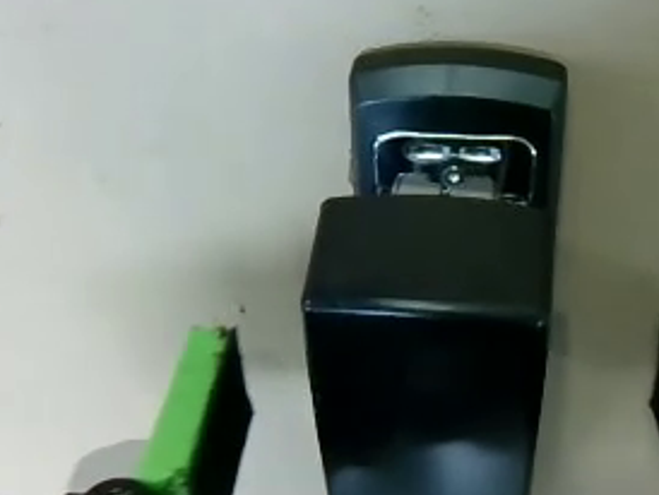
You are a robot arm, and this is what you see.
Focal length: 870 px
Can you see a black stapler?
Yep.
